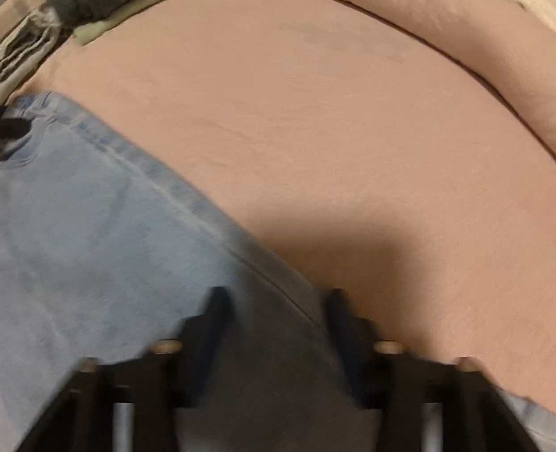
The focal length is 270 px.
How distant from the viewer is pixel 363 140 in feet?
0.454

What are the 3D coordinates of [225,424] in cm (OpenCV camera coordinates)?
(-2.1, 7.9, 8.7)

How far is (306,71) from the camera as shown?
0.159m

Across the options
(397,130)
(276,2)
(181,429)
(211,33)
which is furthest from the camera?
(276,2)

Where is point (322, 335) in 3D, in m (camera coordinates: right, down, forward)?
(0.018, 0.043, 0.102)

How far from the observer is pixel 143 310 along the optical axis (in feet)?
0.351

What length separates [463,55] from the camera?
0.574 feet

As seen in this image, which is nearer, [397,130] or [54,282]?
[54,282]

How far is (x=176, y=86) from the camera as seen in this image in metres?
0.156

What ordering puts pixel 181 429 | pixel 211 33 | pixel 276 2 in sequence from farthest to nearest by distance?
pixel 276 2 > pixel 211 33 > pixel 181 429

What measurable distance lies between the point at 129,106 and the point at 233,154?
89mm

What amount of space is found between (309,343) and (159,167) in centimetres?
11.1

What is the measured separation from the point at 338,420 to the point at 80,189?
0.177 metres

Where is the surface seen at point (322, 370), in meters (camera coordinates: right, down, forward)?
(0.017, 0.056, 0.096)

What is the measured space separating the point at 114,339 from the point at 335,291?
0.328 ft

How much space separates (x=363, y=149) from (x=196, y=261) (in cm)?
10.0

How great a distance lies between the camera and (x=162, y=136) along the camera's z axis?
141 millimetres

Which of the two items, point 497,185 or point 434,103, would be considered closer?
point 497,185

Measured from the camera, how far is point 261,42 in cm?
17.3

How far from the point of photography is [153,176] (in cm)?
13.1

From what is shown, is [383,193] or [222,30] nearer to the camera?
[383,193]

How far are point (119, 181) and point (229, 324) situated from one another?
0.096 metres

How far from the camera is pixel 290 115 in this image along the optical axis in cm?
14.5
